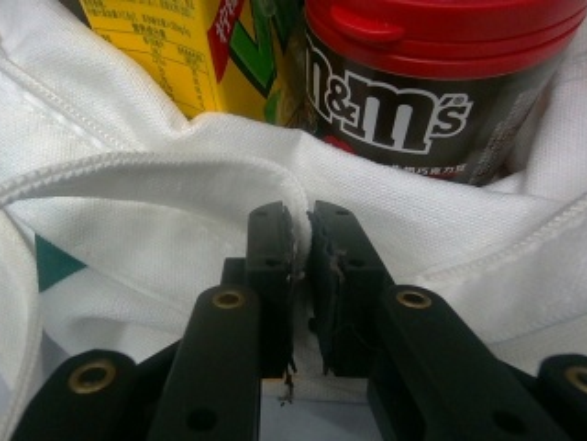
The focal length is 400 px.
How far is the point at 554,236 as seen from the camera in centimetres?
9.1

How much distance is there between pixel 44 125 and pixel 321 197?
7.3 cm

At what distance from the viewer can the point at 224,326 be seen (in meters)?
0.062

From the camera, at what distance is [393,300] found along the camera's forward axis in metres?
0.070

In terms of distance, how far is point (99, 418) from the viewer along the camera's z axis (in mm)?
48

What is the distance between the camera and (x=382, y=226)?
0.329ft

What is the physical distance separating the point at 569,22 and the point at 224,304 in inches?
3.54

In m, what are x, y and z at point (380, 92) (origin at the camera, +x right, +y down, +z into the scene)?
(0.020, -0.030, 0.097)

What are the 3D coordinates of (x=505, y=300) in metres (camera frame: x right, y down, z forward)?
(0.047, 0.018, 0.094)

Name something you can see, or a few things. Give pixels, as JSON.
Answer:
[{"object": "yellow carton", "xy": [177, 46]}]

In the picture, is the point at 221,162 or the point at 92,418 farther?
the point at 221,162

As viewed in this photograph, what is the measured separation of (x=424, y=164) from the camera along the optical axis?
0.377 ft

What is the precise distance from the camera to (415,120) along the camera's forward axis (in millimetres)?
102

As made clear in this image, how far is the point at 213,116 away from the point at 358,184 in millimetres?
40

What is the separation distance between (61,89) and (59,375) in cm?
7.7

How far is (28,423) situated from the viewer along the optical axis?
4.7 centimetres

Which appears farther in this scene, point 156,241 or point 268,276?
point 156,241

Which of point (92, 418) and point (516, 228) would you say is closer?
point (92, 418)
